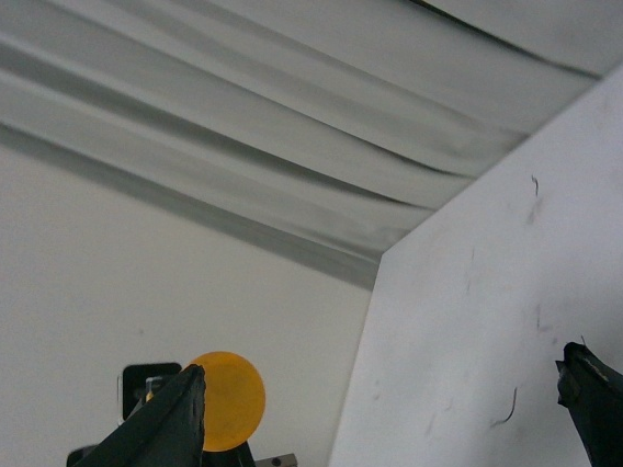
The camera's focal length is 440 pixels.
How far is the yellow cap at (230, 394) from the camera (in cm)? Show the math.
Real size ~ 3.6 cm
Opposite edges: (225, 352), (237, 445)
Size in the image = sqrt((237 - 225)**2 + (445 - 352)**2) = 94 px
Depth = focal length * real size / size in the image = 440 * 3.6 / 94 = 16.9 cm
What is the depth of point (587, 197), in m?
0.425
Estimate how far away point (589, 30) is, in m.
0.408
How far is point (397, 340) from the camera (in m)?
0.749
